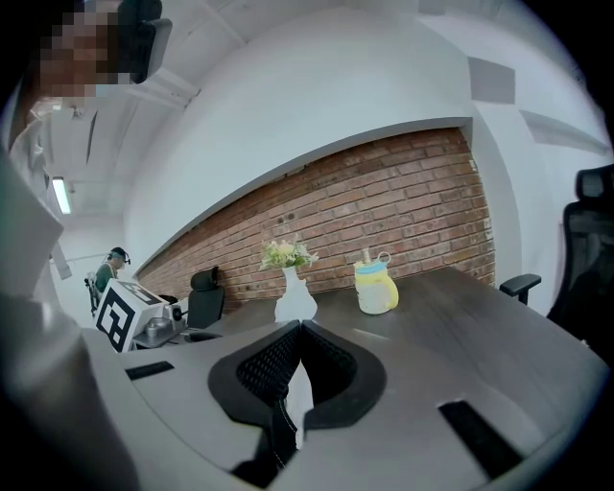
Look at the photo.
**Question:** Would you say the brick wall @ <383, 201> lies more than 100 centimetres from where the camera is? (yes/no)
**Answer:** no

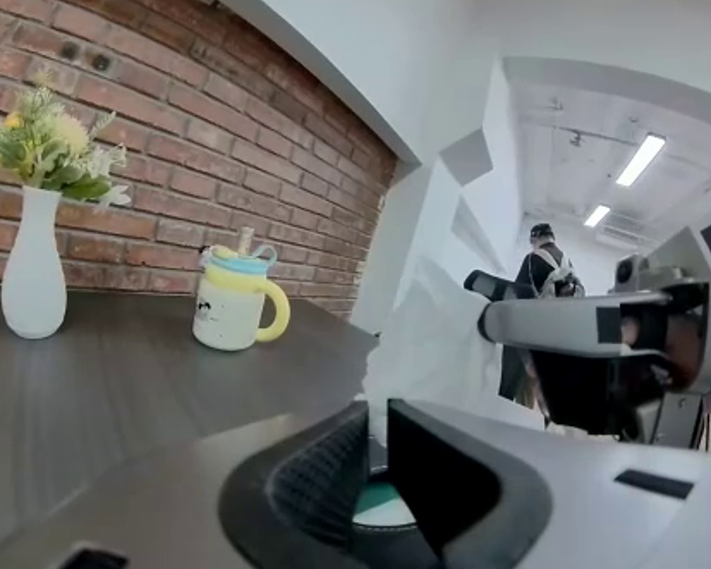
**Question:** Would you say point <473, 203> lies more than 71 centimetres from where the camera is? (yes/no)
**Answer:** yes

